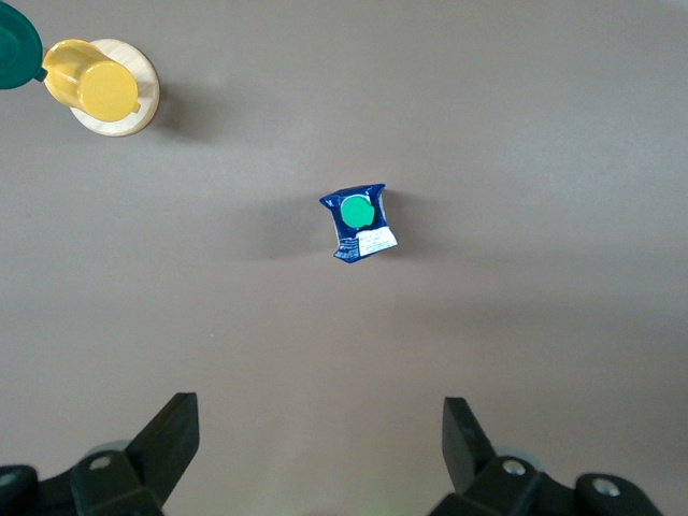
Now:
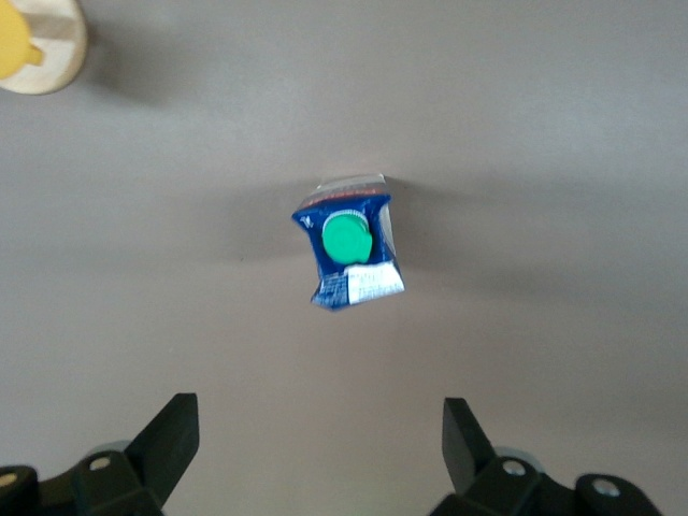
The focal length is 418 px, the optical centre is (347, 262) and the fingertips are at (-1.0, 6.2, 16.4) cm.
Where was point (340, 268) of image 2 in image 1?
[353, 233]
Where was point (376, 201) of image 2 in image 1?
[376, 187]
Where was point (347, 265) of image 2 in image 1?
[358, 230]
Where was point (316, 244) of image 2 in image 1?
[336, 217]
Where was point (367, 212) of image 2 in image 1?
[369, 195]
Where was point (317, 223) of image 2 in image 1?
[337, 203]
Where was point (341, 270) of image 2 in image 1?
[353, 235]
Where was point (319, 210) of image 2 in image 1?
[338, 195]
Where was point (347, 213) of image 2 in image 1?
[357, 196]
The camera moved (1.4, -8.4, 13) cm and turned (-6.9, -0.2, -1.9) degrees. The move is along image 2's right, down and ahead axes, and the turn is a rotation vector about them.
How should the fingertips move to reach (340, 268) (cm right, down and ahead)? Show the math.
Match in image 1: (353, 233)
Lens distortion: small
Without the rotation = (353, 233) rotated by (6.9, 0.2, 1.9) degrees = (356, 182)
Parallax in y = 182 − 268 = -86 px
Pixels from centre = 182 − 262 = -80 px
Depth = (focal length × move down − pixels from centre × move ahead) / parallax = (418 × (-8.4) − (-80) × 13) / (-86) = (-3511.2 − (-1040)) / (-86) = -2471.2 / (-86) = 28.7 cm
Right of the camera = (x − centre x) × depth / focal length = (340 − 347) × 28.7 / 418 = -0.5 cm
Down from the camera = (y − centre y) × depth / focal length = (268 − 262) × 28.7 / 418 = 0.4 cm
From the fingertips = (right, down, depth) − fingertips = (-0.5, 0.4, 28.7) − (-1.0, 6.2, 16.4) = (0.5, -5.8, 12.3) cm
Would closing now pinch that exact spot? no
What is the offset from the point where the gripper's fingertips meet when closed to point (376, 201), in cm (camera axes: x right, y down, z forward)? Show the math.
Match in image 1: (376, 187)
Lens distortion: small
Without the rotation = (376, 187) rotated by (6.9, 0.2, 1.9) degrees = (382, 135)
Parallax in y = 135 − 201 = -66 px
Pixels from centre = 135 − 262 = -127 px
Depth = (focal length × move down − pixels from centre × move ahead) / parallax = (418 × (-8.4) − (-127) × 13) / (-66) = (-3511.2 − (-1651)) / (-66) = -1860.2 / (-66) = 28.2 cm
Right of the camera = (x − centre x) × depth / focal length = (376 − 347) × 28.2 / 418 = 2.0 cm
Down from the camera = (y − centre y) × depth / focal length = (201 − 262) × 28.2 / 418 = -4.1 cm
From the fingertips = (right, down, depth) − fingertips = (2.0, -4.1, 28.2) − (-1.0, 6.2, 16.4) = (3.0, -10.3, 11.8) cm
Would closing now pinch that exact spot? no
